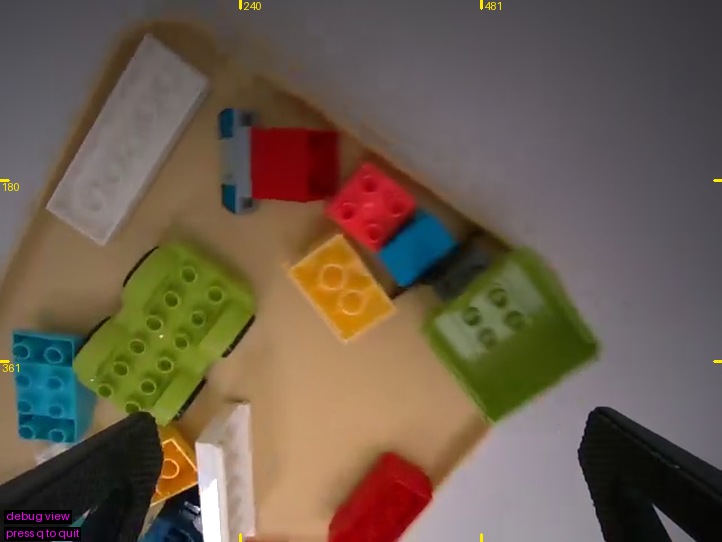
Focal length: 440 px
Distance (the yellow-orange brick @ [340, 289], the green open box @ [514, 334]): 9.0 cm
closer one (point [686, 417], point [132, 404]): point [132, 404]
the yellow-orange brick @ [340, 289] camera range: 22.7 cm
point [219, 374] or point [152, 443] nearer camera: point [152, 443]
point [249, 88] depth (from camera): 21.6 cm
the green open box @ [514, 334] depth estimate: 21.7 cm
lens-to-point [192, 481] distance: 24.9 cm
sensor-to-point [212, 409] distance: 26.5 cm
